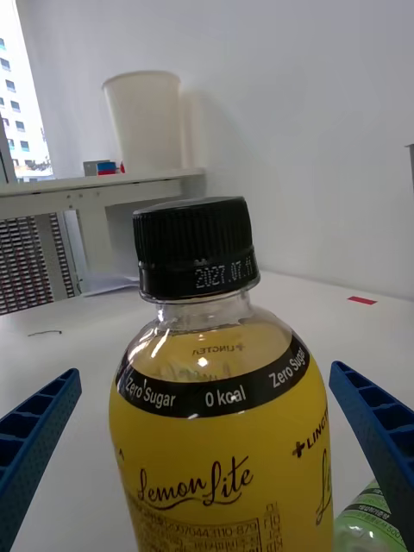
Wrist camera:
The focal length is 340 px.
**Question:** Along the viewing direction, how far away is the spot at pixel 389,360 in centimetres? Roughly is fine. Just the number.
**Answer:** 37

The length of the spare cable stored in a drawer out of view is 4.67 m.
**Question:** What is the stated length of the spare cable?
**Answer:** The stated length of the spare cable is 4.67 m.

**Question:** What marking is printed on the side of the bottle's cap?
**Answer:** A printed date

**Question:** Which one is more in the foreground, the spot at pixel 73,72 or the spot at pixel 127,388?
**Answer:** spot at pixel 127,388

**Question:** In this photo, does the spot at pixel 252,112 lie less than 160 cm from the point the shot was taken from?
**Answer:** Yep.

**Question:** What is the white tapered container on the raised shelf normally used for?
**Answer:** Holding items or waste

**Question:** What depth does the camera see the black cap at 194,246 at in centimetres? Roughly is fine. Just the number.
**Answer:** 8

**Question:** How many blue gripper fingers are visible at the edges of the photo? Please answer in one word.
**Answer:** Two

